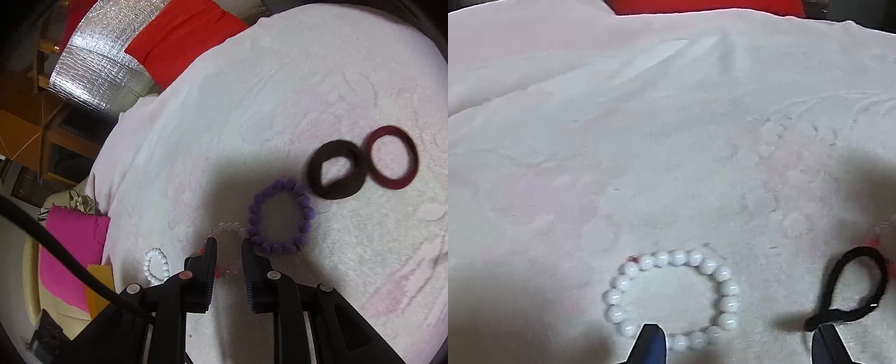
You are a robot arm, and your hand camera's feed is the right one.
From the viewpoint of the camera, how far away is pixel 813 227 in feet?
0.680

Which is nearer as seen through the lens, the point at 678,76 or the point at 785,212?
the point at 785,212

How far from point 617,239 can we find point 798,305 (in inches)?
4.23

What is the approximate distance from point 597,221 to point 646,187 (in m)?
0.040

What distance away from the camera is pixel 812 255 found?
0.629ft

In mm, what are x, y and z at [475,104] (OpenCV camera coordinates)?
(-228, -95, 375)

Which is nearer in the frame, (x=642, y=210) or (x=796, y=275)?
(x=796, y=275)

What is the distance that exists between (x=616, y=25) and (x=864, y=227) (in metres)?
0.405

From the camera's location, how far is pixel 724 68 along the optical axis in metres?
0.382

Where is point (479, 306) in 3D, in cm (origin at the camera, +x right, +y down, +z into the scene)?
(-11.1, 6.3, 17.7)

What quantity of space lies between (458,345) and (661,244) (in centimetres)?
13.0

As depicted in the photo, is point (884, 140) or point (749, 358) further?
point (884, 140)

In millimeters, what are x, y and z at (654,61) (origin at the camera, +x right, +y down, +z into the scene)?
(-23, -136, 401)

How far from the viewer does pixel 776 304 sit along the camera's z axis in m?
0.173

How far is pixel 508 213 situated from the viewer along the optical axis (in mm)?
229

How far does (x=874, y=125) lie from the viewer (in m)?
0.293

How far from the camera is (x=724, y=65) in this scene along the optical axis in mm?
388

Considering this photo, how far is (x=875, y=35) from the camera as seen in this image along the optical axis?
551 millimetres

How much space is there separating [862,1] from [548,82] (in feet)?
3.158

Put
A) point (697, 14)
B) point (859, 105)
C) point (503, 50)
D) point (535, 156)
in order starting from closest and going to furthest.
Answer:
point (535, 156)
point (859, 105)
point (503, 50)
point (697, 14)

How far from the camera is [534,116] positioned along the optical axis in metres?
0.331

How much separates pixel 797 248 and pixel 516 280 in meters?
0.161

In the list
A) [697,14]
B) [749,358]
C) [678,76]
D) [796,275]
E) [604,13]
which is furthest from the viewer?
[697,14]
